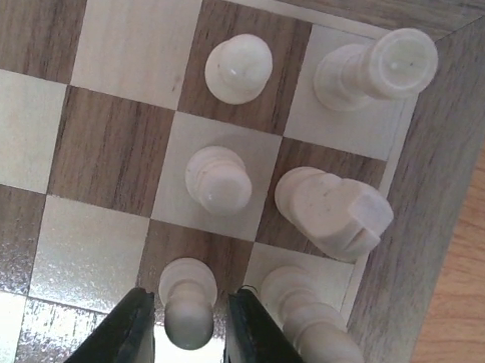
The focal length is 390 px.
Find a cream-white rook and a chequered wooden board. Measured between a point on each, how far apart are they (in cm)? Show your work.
Cream-white rook: at (391, 69), depth ≈ 7.5 cm
Chequered wooden board: at (85, 109), depth ≈ 10.5 cm
Gap across the image ≈ 6.7 cm
Depth gap = 10.5 - 7.5 = 3.0 cm
Distance = √(gap across the image² + depth gap²) = √(6.7² + 3.0²) = 7.3 cm
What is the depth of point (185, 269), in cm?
10.5
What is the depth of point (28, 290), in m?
0.11
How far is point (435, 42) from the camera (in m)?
0.10
